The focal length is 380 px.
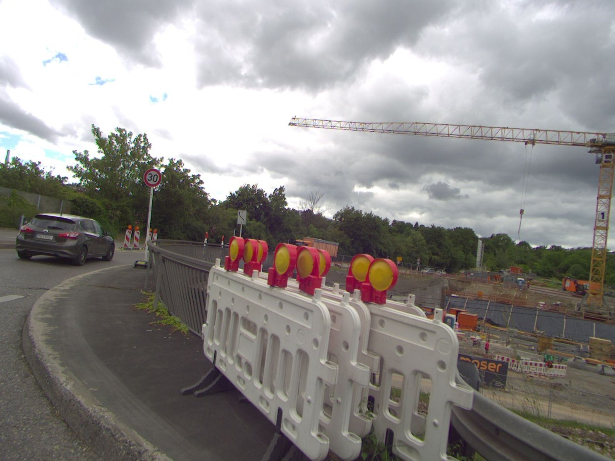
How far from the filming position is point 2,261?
33.6 ft

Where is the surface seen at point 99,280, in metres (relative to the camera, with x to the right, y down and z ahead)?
(-4.80, 1.10, 8.60)

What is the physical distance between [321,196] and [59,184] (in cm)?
5152

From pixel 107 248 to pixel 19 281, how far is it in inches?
247

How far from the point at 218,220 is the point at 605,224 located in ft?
202

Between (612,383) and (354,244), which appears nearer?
(612,383)

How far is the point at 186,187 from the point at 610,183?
6530cm

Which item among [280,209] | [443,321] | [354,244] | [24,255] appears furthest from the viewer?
[354,244]

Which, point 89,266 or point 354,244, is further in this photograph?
point 354,244

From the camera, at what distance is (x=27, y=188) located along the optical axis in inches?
1071

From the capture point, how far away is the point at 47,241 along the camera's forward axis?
425 inches

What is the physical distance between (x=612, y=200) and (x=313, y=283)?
7711 centimetres

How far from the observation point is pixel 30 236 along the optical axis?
1069cm

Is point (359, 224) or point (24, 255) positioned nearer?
point (24, 255)

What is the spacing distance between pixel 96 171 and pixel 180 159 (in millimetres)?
11007

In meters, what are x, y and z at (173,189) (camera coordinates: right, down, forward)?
(-14.23, -4.20, 40.03)

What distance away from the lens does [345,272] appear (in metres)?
48.0

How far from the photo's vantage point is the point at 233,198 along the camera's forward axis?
62.9m

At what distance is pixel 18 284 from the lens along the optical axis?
299 inches

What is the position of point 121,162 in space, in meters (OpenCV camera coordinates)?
(-17.61, -6.17, 35.56)

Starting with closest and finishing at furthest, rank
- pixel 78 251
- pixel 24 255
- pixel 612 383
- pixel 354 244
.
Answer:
1. pixel 24 255
2. pixel 78 251
3. pixel 612 383
4. pixel 354 244

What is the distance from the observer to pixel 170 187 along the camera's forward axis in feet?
130

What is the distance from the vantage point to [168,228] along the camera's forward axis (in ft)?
136
